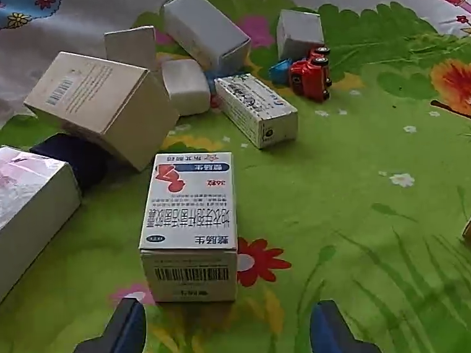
Would the beige box near (120, 106) have to shift to the right or to the left to be centred horizontally in the shot?
right
What is the camera-frame offset (left/right, up/down, forward/back) of the small white box near (189, 221) relative to the beige box near (120, 106)?
right by 4.7 cm / down by 6.4 cm / back by 5.9 cm
With an aperture of 1.6 cm, is the gripper too narrow for the small white box near (189, 221)? True or false?
true
